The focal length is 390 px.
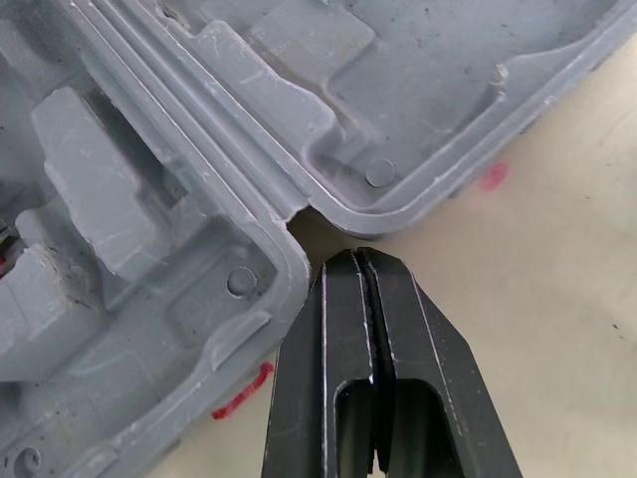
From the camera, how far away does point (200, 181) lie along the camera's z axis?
0.095m

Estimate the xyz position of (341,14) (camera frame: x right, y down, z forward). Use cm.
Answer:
(0.6, -6.7, 11.2)

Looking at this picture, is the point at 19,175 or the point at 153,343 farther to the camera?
the point at 19,175

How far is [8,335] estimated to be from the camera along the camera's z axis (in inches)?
3.92

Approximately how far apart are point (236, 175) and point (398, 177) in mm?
39

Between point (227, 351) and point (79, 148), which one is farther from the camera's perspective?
point (79, 148)

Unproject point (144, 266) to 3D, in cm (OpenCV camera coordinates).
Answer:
(-4.5, 0.6, 9.9)

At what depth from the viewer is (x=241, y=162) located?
9.2cm

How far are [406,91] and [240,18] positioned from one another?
0.197 ft

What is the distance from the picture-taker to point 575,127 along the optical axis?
4.16 inches

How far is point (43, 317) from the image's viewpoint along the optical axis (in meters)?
0.100

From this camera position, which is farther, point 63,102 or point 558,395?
point 63,102

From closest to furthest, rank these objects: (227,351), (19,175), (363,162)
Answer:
1. (227,351)
2. (363,162)
3. (19,175)

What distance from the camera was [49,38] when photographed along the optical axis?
129 millimetres

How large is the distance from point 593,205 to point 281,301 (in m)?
0.084

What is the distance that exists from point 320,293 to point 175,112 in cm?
6.3

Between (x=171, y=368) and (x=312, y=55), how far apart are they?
0.095 metres

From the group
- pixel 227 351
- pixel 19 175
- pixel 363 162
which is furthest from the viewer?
pixel 19 175

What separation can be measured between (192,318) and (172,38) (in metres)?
0.078

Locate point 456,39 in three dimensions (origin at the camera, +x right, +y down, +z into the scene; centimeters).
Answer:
(3.5, -5.4, 10.1)

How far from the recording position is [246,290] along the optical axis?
10.3 centimetres

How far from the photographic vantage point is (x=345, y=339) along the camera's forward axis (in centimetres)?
6.2

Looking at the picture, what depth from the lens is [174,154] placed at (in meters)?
0.099
